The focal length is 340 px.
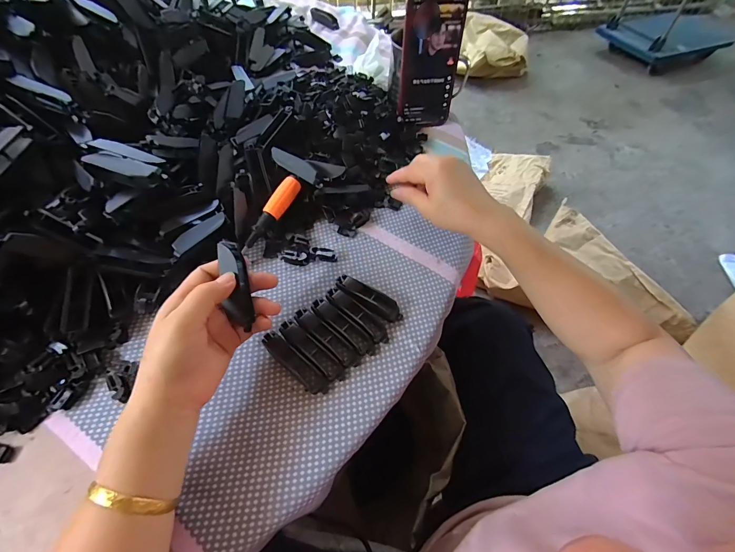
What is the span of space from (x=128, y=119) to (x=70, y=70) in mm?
79

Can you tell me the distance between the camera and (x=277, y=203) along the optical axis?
0.379 meters

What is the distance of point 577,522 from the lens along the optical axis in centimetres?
26.6

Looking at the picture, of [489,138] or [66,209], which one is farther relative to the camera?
[489,138]

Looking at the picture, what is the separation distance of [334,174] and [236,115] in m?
0.144

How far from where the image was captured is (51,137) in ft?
1.120

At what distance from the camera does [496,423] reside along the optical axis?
0.597 meters

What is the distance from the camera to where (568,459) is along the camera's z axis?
1.665 feet

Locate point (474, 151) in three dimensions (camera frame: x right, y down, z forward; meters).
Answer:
(0.527, -0.615, 1.677)

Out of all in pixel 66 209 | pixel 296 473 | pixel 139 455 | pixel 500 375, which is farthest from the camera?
pixel 500 375

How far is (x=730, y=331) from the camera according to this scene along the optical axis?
0.666m

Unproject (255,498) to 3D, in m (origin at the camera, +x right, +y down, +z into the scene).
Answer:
(-0.086, 0.171, 0.261)

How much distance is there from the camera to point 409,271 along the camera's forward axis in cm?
37.6

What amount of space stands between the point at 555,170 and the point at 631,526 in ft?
6.469

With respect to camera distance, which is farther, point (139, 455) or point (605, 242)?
point (605, 242)

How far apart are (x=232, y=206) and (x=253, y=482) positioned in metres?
0.267

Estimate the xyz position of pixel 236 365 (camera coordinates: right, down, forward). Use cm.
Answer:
(-12.2, 8.3, 31.5)

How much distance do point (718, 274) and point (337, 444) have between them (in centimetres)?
185.6

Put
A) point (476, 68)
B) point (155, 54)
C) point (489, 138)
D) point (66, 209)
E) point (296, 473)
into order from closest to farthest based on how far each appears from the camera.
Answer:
point (296, 473) < point (66, 209) < point (155, 54) < point (489, 138) < point (476, 68)

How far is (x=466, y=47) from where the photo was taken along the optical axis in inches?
84.45

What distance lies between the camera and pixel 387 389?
0.310 m

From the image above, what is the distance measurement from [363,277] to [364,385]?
114 millimetres

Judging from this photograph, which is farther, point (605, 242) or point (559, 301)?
point (605, 242)
